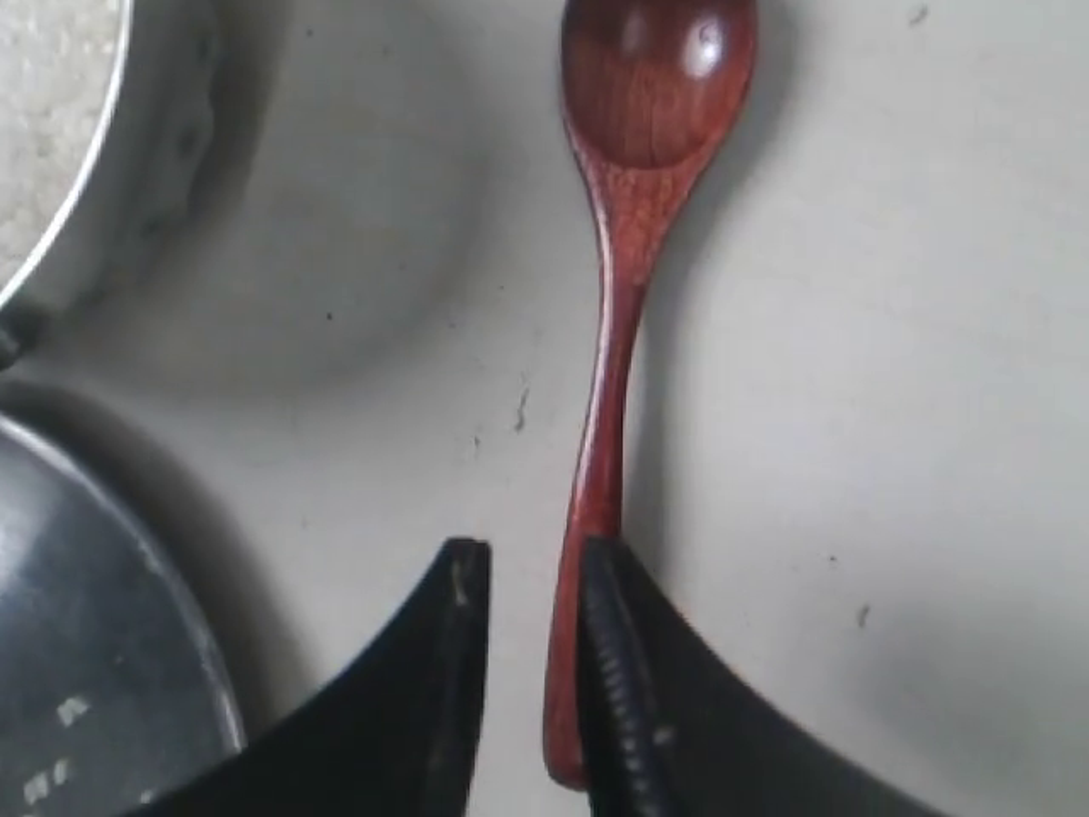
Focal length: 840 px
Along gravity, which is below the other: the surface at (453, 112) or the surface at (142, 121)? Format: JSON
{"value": "surface at (453, 112)"}
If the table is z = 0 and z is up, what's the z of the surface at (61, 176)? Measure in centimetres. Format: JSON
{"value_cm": 5.7}
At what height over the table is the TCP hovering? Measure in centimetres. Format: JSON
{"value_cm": 6.3}
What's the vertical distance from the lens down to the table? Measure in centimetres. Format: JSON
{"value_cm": 18.2}
